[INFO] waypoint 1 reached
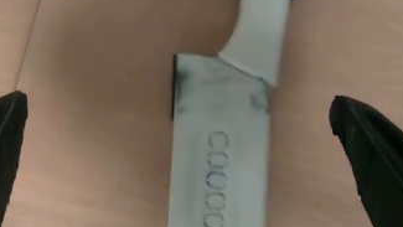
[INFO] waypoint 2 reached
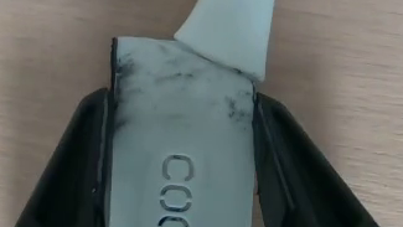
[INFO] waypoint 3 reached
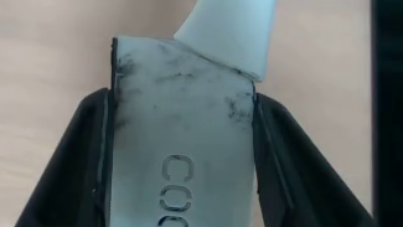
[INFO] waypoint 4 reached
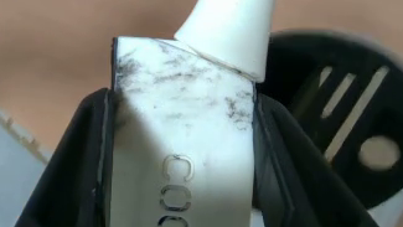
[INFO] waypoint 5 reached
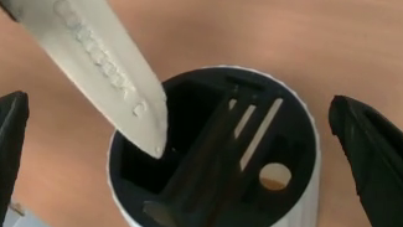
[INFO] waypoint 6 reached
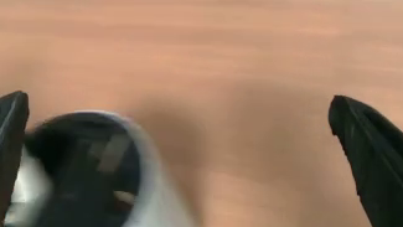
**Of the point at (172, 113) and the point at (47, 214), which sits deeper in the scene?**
point at (172, 113)

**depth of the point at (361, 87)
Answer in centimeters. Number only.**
58.1

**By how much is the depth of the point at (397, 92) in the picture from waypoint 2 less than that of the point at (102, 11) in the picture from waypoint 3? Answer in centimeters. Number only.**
20.6

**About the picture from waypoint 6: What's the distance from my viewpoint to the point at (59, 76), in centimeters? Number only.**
72.4

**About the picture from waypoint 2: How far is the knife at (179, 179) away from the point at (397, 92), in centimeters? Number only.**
8.2

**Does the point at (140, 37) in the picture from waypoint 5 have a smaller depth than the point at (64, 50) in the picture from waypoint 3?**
No.

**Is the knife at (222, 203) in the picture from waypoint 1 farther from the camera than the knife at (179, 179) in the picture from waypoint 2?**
Yes.

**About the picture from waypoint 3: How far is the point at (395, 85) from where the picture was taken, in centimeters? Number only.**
33.9

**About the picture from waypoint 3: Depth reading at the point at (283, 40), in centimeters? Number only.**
35.3

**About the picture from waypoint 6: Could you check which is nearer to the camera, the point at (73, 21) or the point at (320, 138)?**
point at (320, 138)

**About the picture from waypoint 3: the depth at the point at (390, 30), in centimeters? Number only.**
35.5

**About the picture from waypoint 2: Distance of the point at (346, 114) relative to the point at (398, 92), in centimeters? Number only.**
2.0

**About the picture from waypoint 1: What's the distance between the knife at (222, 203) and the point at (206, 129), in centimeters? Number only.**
3.4

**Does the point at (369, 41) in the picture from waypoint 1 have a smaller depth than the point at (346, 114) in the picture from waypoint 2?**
No.

